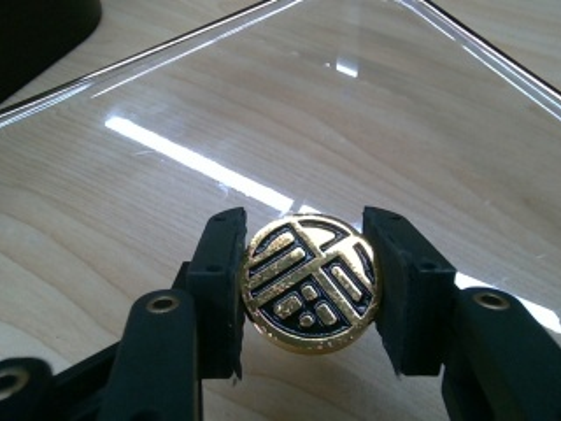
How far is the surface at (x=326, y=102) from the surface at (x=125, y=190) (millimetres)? 101 mm.
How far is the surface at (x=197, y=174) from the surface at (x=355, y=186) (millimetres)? 67 mm.
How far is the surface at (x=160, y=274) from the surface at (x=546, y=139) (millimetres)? 177 mm.
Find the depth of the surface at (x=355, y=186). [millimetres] 159 mm.
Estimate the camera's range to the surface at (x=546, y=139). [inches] 6.9 in.
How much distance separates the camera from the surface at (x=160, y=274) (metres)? 0.138 m.
